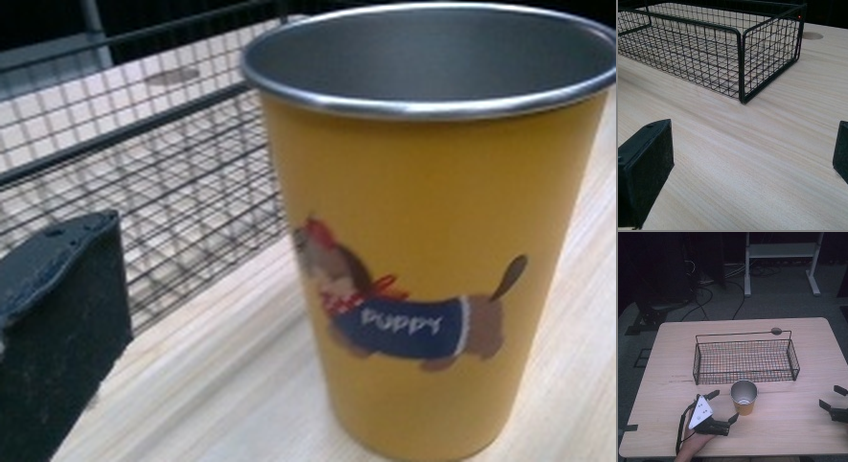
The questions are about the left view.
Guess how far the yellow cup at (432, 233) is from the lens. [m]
0.107 metres

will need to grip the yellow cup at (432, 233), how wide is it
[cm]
6.7 centimetres

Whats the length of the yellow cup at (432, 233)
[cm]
11.6 centimetres

